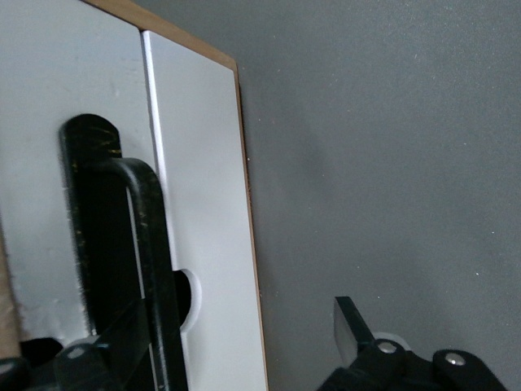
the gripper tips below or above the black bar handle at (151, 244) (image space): Below.
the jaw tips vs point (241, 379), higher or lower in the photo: Higher.
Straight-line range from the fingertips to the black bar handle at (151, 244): 6.5 centimetres.
